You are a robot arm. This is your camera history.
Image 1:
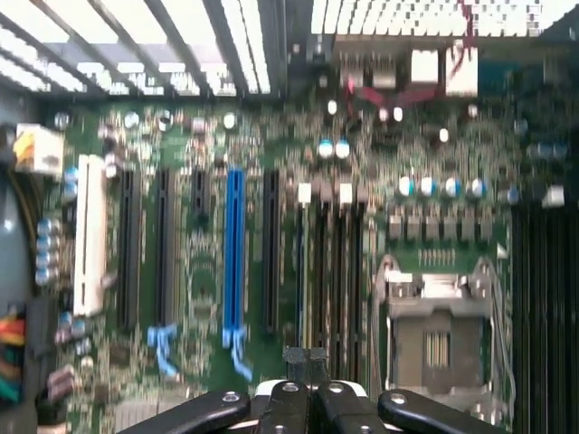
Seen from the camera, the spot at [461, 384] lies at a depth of 0.200 m.
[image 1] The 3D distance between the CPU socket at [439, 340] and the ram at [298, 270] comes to 0.090 m.
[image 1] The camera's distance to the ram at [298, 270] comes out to 0.205 m.
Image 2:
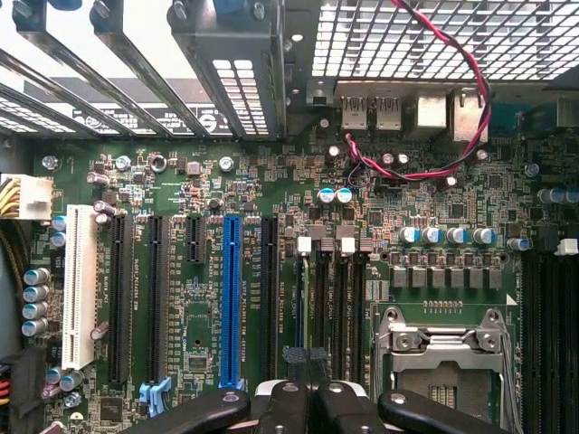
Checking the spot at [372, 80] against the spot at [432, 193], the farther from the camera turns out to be the spot at [432, 193].
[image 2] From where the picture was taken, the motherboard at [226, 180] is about 0.200 m away.
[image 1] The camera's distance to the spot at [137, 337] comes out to 0.205 m.
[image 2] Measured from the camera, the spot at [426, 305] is 0.196 m away.
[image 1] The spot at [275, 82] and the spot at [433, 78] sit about 0.082 m from each other.
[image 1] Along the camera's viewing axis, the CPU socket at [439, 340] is 0.202 m out.
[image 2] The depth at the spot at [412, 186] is 0.197 m.
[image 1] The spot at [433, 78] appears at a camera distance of 0.182 m.
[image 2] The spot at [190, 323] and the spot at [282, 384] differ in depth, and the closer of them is the spot at [282, 384].
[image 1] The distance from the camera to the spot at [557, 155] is 0.202 m.
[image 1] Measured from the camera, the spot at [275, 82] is 0.186 m away.
